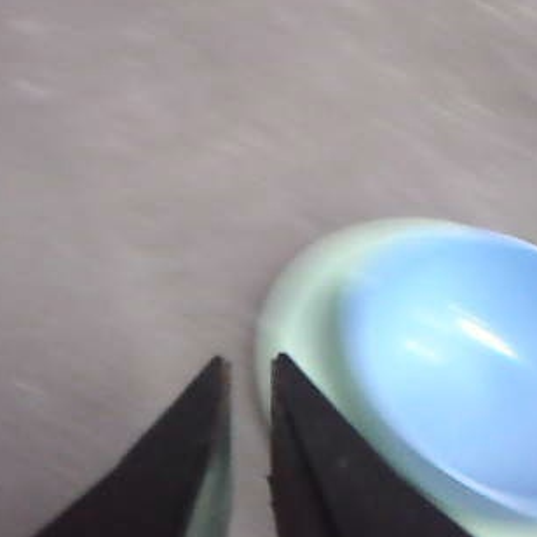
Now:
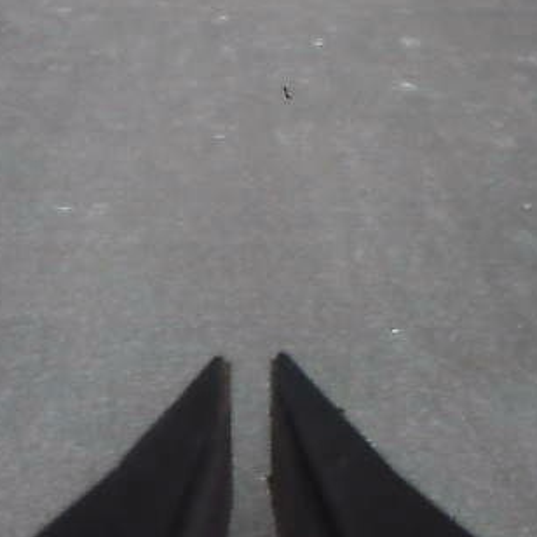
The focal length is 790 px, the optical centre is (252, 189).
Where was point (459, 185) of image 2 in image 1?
[79, 209]
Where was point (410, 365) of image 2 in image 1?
[33, 418]
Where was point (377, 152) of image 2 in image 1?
[4, 183]
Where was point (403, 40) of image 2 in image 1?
[29, 31]
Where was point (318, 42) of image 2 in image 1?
out of view
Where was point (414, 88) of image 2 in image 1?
[39, 93]
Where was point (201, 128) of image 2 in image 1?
out of view
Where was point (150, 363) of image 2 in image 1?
out of view
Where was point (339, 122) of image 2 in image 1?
out of view
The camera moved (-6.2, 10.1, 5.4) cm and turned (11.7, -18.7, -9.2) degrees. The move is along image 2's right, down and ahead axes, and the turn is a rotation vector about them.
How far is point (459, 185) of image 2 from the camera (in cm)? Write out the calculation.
In image 1: (79, 209)
Lens distortion: small
Without the rotation = (79, 209) rotated by (-11.7, 18.7, 9.2) degrees = (324, 365)
Disparity in y = 365 − 185 = 180 px
Pixels from centre = 365 − 189 = 176 px
Depth = (focal length × move down − pixels from centre × move ahead) ÷ disparity = (790 × 10.1 − 176 × 5.4) ÷ 180 = (7979 − 950.4) ÷ 180 = 7028.6 ÷ 180 = 39.0 cm
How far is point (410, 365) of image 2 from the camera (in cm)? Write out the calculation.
In image 1: (33, 418)
Lens distortion: small
Without the rotation = (33, 418) rotated by (-11.7, 18.7, 9.2) degrees = (241, 572)
Disparity in y = 572 − 365 = 207 px
Pixels from centre = 572 − 189 = 383 px
Depth = (focal length × move down − pixels from centre × move ahead) ÷ disparity = (790 × 10.1 − 383 × 5.4) ÷ 207 = (7979 − 2068.2) ÷ 207 = 5910.8 ÷ 207 = 28.6 cm
